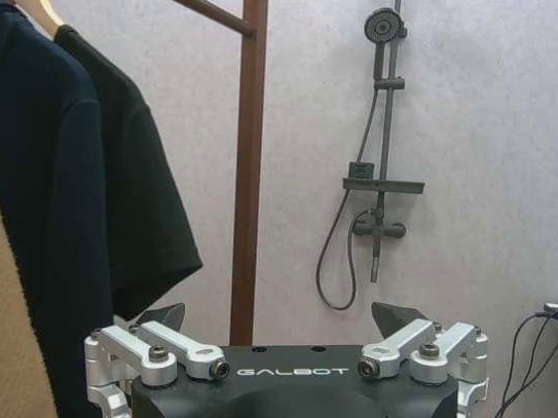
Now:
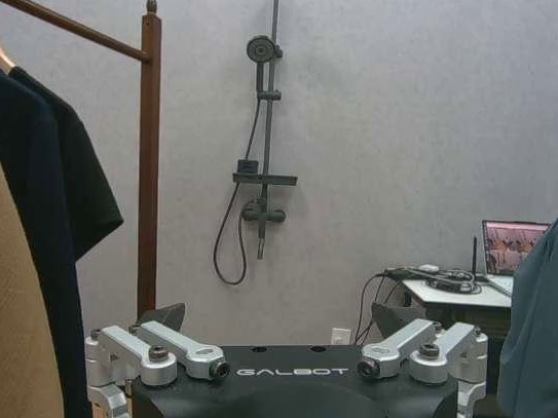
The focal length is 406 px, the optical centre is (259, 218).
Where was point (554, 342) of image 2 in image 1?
out of view
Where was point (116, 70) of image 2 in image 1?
[213, 64]
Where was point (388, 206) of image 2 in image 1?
[548, 222]
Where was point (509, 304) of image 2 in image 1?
out of view
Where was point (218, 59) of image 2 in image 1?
[327, 44]
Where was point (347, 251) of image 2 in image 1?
[488, 277]
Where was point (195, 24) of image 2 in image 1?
[301, 6]
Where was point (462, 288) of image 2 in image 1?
out of view
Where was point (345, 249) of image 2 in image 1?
[485, 274]
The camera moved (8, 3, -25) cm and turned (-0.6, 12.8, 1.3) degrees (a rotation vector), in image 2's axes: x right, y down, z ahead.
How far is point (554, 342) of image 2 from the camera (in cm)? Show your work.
Match in image 1: out of view, so can't triangulate
Depth: about 100.6 cm
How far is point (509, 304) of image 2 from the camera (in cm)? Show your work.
Match in image 1: out of view, so can't triangulate
Depth: about 127.5 cm
